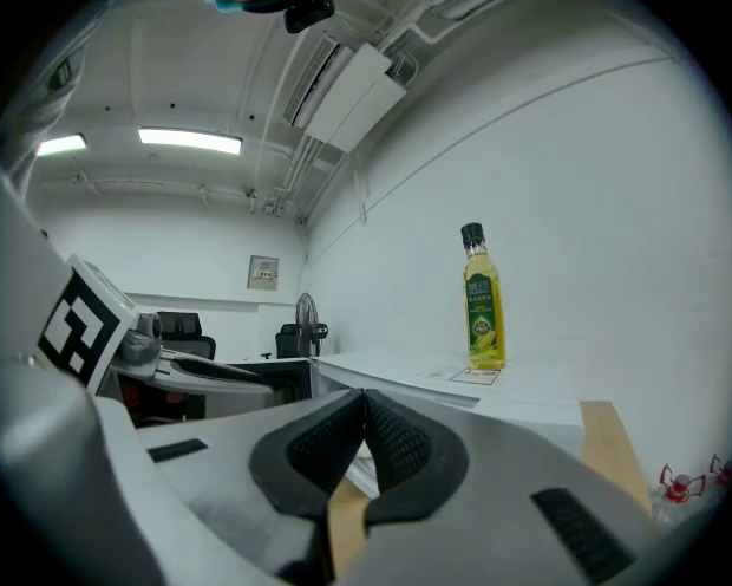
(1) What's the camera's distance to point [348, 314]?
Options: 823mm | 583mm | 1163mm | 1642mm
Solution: 1642mm
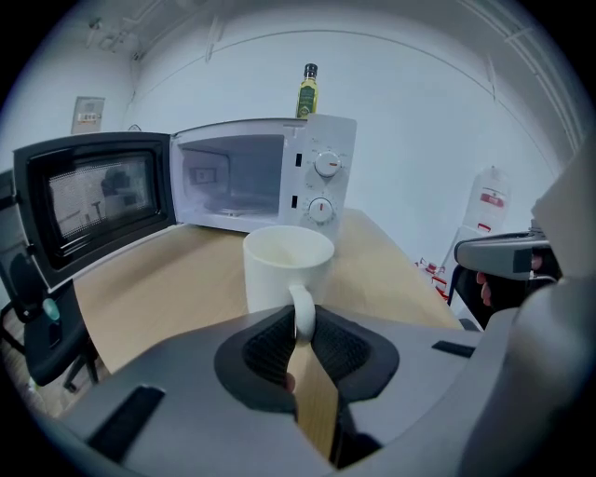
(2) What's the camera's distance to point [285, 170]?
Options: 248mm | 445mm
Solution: 248mm
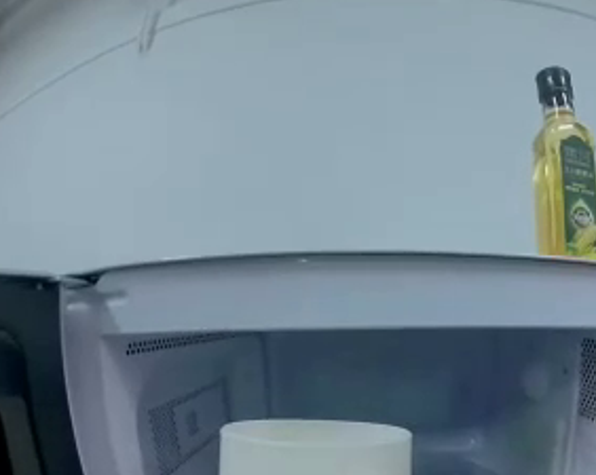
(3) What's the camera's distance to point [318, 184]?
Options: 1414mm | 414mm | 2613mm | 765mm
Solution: 765mm
